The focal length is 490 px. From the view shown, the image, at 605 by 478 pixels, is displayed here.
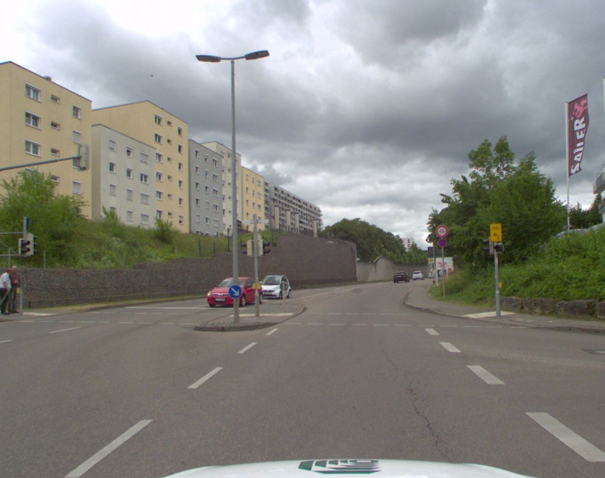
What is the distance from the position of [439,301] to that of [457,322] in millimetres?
6943

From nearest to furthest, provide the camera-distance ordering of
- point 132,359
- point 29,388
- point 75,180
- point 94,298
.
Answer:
point 29,388 < point 132,359 < point 94,298 < point 75,180

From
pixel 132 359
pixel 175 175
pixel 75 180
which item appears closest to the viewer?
pixel 132 359

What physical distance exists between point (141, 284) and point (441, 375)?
2624 cm

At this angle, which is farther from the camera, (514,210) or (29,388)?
(514,210)

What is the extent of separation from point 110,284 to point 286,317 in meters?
14.9

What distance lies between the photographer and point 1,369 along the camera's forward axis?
8.26 m

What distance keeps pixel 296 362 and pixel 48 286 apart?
19.4 meters

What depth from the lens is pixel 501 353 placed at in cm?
913

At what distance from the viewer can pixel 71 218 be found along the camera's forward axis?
31.9 m

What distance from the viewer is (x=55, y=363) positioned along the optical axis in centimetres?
874

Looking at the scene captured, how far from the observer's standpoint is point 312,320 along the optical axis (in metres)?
16.2

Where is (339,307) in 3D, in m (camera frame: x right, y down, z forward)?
(1.70, 3.06, 21.53)

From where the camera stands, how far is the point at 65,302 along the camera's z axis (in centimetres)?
2432

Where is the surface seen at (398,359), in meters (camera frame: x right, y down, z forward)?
(1.76, 2.17, 8.68)

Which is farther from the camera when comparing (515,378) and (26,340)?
(26,340)

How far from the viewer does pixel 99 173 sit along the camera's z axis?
190 ft

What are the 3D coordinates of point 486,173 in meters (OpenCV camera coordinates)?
(11.43, -3.97, 29.87)

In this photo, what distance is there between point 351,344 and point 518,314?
29.8 feet

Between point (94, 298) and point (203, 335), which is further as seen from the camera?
point (94, 298)

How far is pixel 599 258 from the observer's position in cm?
1721

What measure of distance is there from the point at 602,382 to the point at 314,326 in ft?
28.8

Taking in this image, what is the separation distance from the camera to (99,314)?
19.6m
